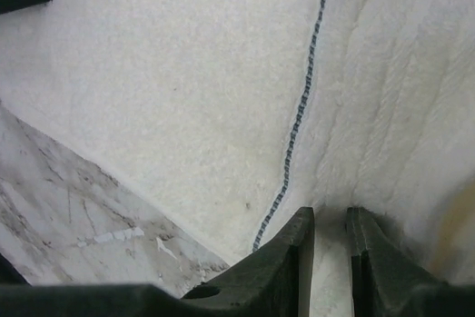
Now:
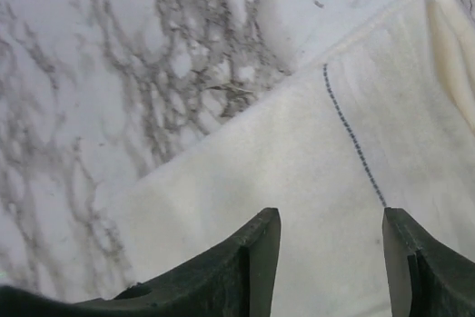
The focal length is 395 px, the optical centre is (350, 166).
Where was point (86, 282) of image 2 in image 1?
[42, 171]
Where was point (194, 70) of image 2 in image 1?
out of view
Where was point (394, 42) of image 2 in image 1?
out of view
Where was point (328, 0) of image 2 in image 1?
out of view
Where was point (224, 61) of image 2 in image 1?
out of view
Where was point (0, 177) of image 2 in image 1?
out of view
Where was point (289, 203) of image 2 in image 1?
out of view
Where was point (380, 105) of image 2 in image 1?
out of view
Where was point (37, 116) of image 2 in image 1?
out of view
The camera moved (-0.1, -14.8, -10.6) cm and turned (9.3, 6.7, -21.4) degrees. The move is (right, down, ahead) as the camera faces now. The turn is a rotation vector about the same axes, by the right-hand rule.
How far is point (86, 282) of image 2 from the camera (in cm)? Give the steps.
In image 1: (42, 171)
Lens distortion: too large to triangulate
Estimated depth ≈ 36.0 cm
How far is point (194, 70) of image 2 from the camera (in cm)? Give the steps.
In image 1: out of view, so can't triangulate
Estimated depth ≈ 31.0 cm
